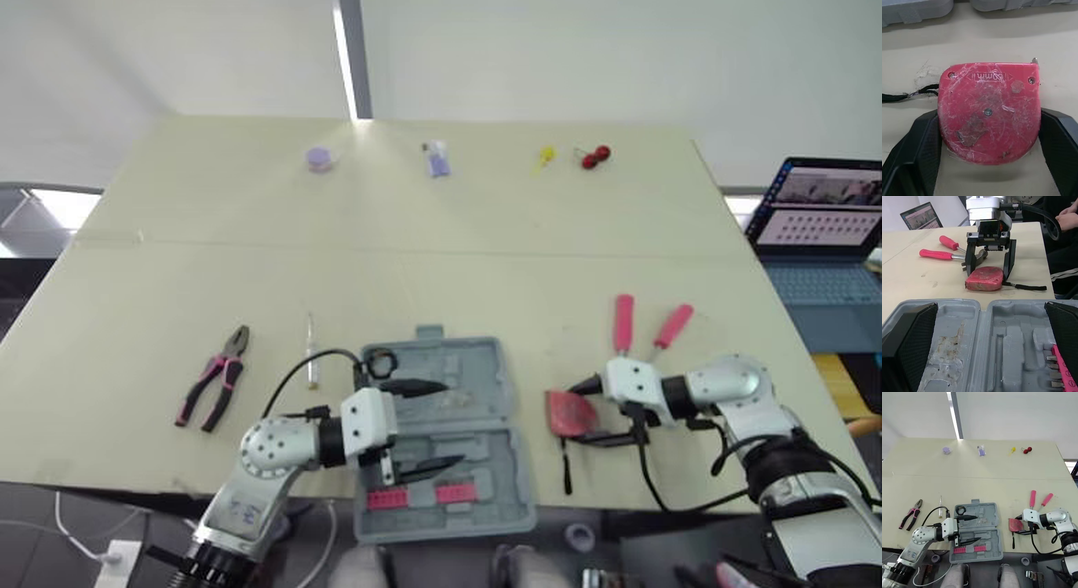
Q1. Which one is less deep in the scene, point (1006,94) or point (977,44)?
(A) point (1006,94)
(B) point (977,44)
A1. (A)

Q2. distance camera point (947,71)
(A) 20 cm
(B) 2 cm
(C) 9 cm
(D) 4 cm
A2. (C)

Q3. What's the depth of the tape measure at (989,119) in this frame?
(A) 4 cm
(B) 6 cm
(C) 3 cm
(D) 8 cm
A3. (D)

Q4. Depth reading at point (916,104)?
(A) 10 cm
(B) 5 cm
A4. (A)

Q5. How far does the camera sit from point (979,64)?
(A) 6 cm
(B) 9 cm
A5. (B)

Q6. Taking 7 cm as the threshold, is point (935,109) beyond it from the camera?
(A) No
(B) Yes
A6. (B)

